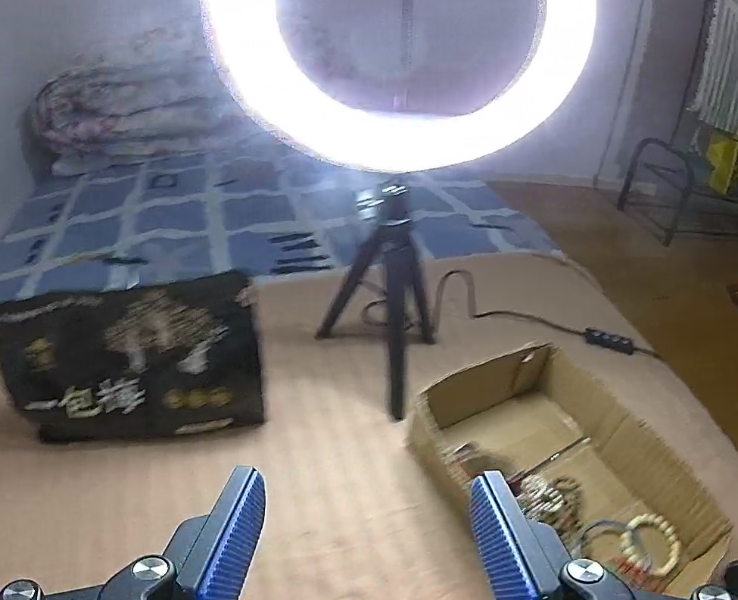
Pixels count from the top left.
the point at (602, 82) depth (from camera) ... 173.6 cm
nearer item, the point at (585, 98) vs the point at (147, 350) ... The point at (147, 350)
distance from the point at (708, 430) to the point at (585, 98) ... 179.2 cm
the point at (212, 410) z distance from camera ... 36.7 cm
the point at (434, 252) distance to camera ... 69.1 cm
nearest to cam (the point at (708, 430)|the point at (646, 587)) ... The point at (646, 587)
